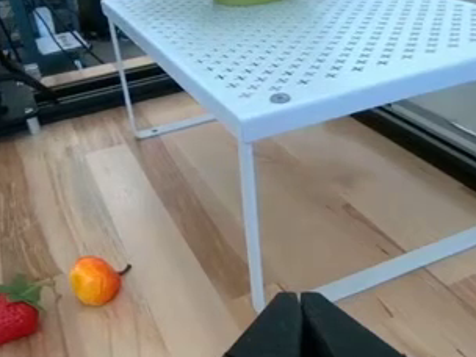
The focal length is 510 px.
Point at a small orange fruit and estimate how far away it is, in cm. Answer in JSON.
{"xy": [96, 279], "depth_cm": 32.7}
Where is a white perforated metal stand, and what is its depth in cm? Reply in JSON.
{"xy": [287, 64], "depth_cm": 28.0}
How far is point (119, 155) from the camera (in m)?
0.511
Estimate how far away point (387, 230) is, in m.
0.379
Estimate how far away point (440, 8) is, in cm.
35.2
